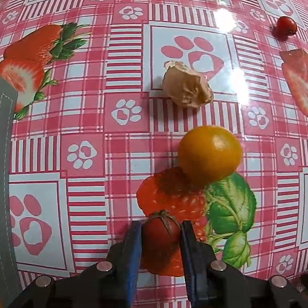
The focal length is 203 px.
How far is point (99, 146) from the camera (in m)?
0.124
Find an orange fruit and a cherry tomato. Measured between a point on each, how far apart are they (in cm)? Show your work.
Orange fruit: at (210, 153), depth ~ 10.2 cm
Cherry tomato: at (161, 232), depth ~ 10.8 cm
Gap across the image ~ 4.9 cm
Depth gap = 10.8 - 10.2 = 0.6 cm
Distance = sqrt(gap across the image**2 + depth gap**2) = sqrt(4.9**2 + 0.6**2) = 4.9 cm
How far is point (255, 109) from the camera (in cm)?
13.8
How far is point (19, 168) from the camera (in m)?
0.117
